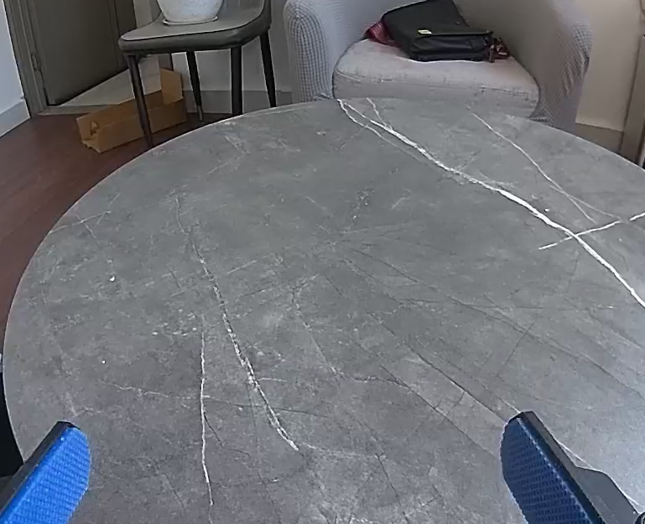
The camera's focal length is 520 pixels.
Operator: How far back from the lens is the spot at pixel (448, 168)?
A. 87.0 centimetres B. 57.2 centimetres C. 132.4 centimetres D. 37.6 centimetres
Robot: D
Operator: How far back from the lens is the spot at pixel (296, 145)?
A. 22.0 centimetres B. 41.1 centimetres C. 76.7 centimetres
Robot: B
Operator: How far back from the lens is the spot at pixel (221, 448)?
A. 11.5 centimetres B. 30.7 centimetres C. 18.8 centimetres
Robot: C
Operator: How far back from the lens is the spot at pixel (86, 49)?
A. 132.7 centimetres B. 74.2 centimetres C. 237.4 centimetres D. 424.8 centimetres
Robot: C
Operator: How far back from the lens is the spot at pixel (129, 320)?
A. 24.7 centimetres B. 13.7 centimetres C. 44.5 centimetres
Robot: A
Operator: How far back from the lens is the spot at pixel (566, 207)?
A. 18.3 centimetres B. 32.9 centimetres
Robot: B
